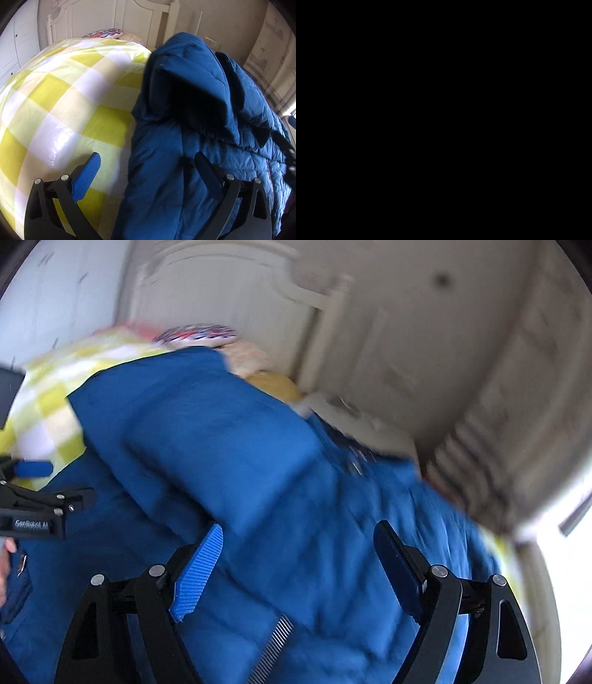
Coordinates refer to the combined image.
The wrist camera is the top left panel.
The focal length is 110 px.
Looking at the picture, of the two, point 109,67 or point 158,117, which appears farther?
point 109,67

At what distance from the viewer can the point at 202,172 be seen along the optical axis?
0.299ft

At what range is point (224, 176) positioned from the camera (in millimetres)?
66

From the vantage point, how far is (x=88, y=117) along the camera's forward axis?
0.490ft

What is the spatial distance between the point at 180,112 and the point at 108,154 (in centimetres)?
10.1

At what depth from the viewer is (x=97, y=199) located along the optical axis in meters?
0.092

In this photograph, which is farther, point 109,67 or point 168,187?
point 109,67

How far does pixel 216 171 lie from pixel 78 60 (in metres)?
0.262

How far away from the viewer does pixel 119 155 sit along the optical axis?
0.126m

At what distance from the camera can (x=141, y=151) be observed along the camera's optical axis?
11.1 centimetres

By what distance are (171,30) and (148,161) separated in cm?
96.0

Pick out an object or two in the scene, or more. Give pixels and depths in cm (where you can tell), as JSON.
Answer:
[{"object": "jacket", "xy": [213, 129]}, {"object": "headboard", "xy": [115, 20]}, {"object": "checked bed", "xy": [61, 103], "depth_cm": 12.6}]

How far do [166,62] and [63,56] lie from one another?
219 millimetres

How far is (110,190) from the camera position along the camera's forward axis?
101mm

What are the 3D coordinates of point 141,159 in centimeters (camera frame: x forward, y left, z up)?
(10.6, 0.6, -3.5)

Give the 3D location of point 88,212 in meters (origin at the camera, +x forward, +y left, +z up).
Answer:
(0.080, 0.062, -0.093)

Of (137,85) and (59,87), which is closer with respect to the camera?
(59,87)

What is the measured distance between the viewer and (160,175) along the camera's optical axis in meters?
0.100
